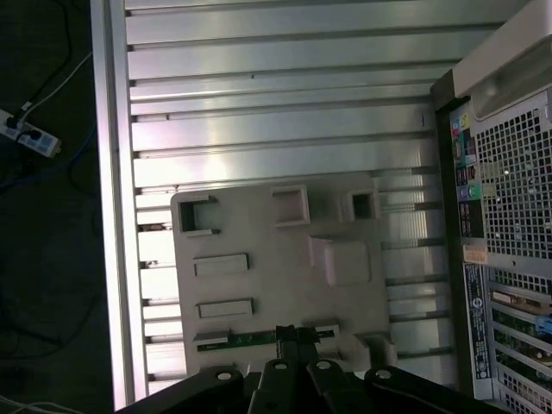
1. Looking at this photo, what's the depth of the grey holder tray near column 259, row 285? Round it. Tell me briefly.
That's 36 centimeters.
2. The slatted worktop near column 259, row 112: more than 93 centimeters from the lens or not? Yes or no?
No.
3. does pixel column 544, row 275 exceed 40 centimeters in distance from the camera
Yes or no?
No.
